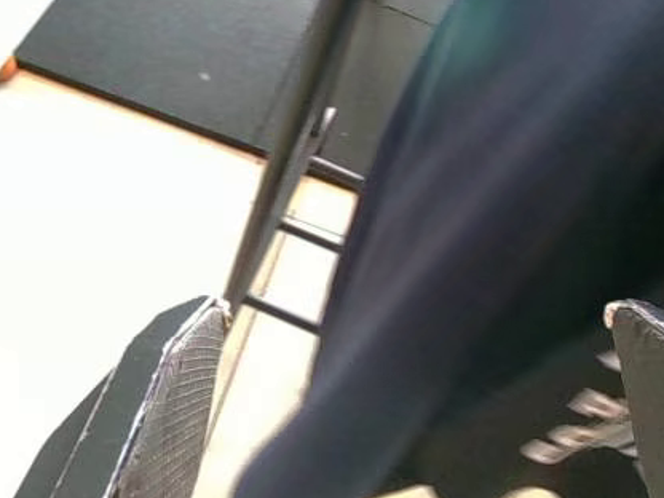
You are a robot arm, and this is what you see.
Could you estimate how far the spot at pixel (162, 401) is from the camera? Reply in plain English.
That's 82 mm.
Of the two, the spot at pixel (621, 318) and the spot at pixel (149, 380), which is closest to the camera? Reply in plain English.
the spot at pixel (149, 380)
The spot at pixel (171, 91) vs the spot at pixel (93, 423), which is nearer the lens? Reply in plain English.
The spot at pixel (93, 423) is in front.
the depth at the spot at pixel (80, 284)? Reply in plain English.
About 894 mm from the camera.
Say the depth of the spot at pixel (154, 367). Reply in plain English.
84 mm, roughly.
